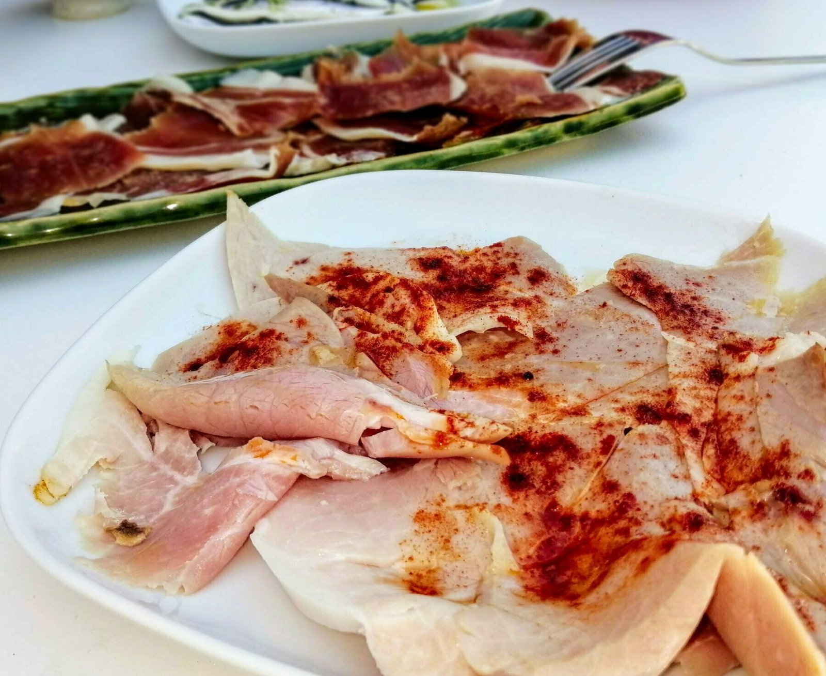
> From the viewpoint of this shot, is the cured ham slice located at <294, 407> under 0.8 meters away? Format: JSON
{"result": true}
> How much distance separates the camera from the point at <505, 374>? Answer in metres. Format: JSON
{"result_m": 0.351}
> Say the depth of the point at <46, 531>. Answer in metres. Format: JSON
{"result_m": 0.311}
